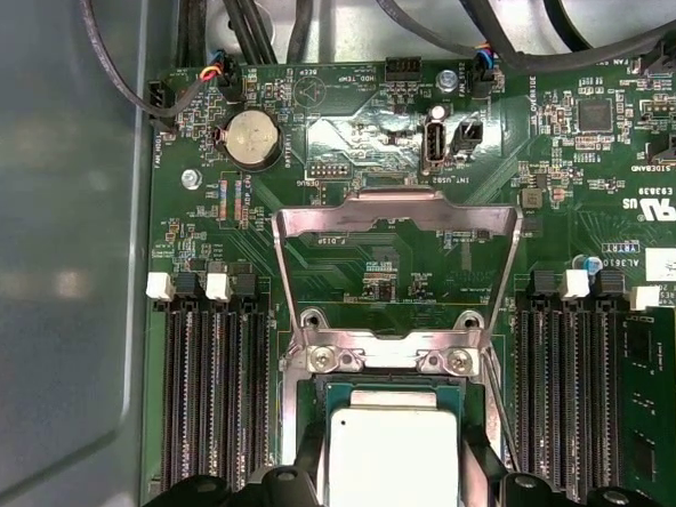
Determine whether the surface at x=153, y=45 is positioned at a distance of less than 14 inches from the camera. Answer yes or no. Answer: yes
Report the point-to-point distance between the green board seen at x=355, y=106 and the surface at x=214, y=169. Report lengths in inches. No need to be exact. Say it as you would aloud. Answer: two inches
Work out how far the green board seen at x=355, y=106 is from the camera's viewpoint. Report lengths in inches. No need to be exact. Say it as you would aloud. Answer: seven inches
